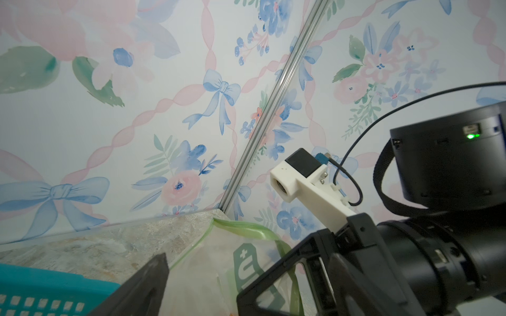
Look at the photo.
Input: left or right for the teal basket seen at (44, 297)
Output: left
Input: The teal basket seen at (44, 297): how far in front of the fingers, along the direction the hand points? No need to be exact. Write numbers in words.
Output: four centimetres
Input: Up or down, in the image from the gripper's camera, to point the fingers at the teal basket seen at (44, 297)?
Output: down
